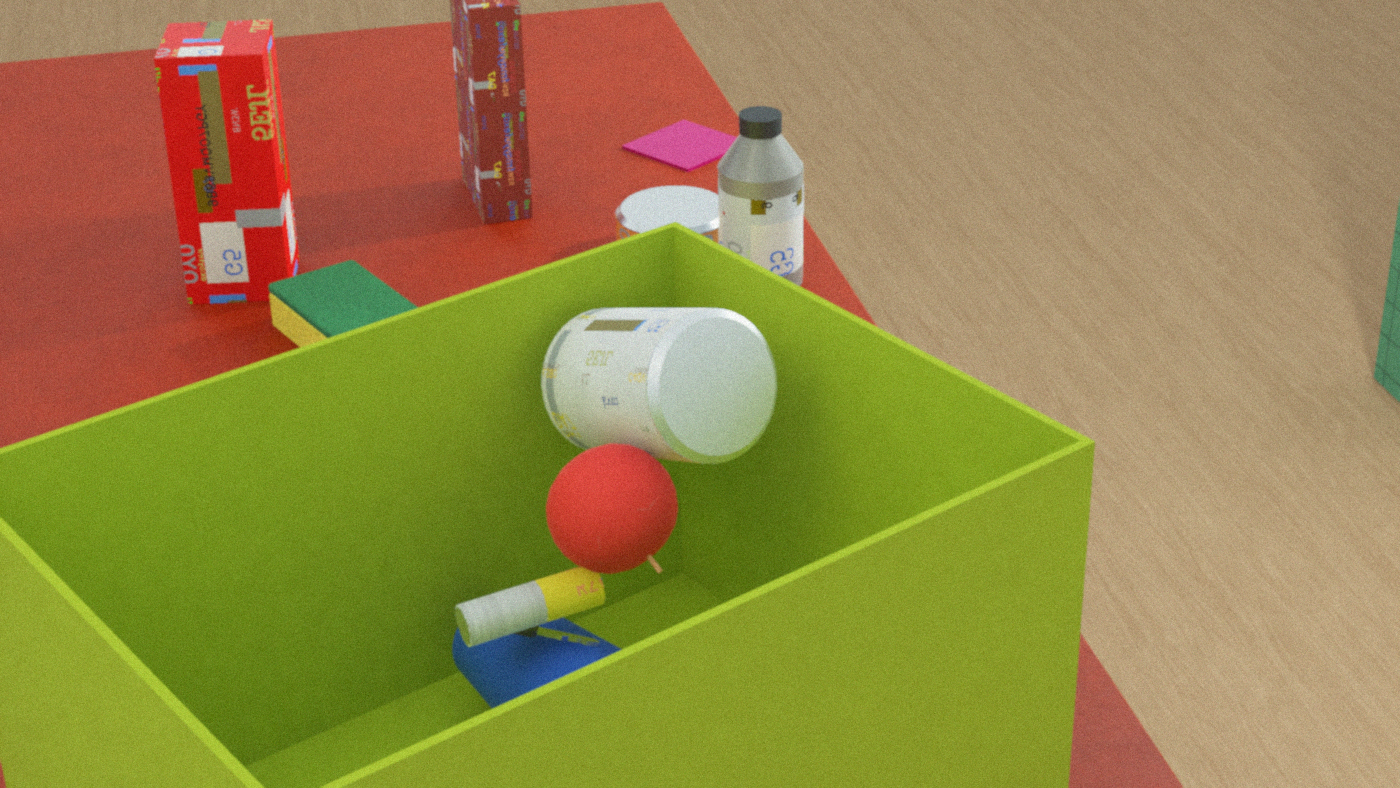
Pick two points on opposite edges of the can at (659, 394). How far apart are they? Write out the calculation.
True span ≈ 7.2 cm
Opposite edges: (659, 308), (659, 458)
Span in the image = 458 - 308 = 150 px
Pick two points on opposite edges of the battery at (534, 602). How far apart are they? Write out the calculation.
True span ≈ 7.3 cm
Opposite edges: (458, 627), (601, 582)
Span in the image = √((601 - 458)² + (627 - 582)²) = 150 px
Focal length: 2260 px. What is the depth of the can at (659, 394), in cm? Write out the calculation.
Depth = focal length · true span / span in the image = 2260 · 7.2 / 150 = 108.5 cm
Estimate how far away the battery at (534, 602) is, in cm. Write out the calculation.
Depth = focal length · true span / span in the image = 2260 · 7.3 / 150 = 110.0 cm
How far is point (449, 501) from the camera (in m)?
1.16
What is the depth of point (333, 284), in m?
1.56
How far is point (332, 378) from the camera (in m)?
1.08
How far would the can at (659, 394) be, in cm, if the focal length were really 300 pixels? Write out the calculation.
Depth = focal length · true span / span in the image = 300 · 7.2 / 150 = 14.4 cm
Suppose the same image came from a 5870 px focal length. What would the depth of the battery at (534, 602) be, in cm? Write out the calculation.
Depth = focal length · true span / span in the image = 5870 · 7.3 / 150 = 285.7 cm
